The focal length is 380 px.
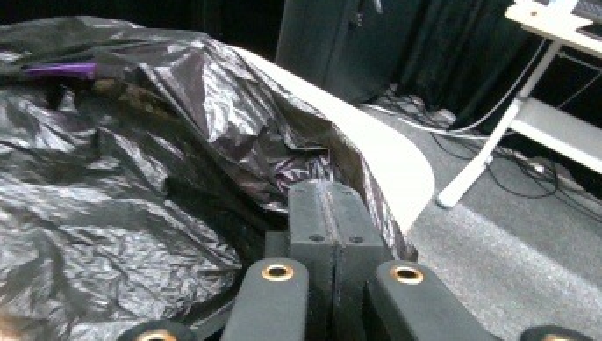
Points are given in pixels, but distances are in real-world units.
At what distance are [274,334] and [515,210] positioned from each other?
1.815 metres

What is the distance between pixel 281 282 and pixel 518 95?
68.94 inches

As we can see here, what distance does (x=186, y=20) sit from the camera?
1502 millimetres

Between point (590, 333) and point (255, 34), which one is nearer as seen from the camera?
point (590, 333)

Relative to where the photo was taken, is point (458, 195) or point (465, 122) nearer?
point (458, 195)

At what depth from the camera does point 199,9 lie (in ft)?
4.768

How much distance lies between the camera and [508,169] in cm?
183.8

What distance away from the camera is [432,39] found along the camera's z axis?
6.472 ft

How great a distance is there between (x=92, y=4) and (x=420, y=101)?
1.639 metres

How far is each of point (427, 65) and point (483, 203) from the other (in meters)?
0.816

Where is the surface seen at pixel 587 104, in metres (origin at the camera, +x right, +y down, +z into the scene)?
(1.181, -0.270, 1.621)

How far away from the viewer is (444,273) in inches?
51.40

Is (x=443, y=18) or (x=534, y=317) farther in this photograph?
(x=443, y=18)

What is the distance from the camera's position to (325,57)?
5.036 ft

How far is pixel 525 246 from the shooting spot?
1.472 meters

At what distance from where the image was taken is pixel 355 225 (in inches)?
3.58

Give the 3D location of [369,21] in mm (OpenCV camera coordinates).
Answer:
(272, -592, 1558)
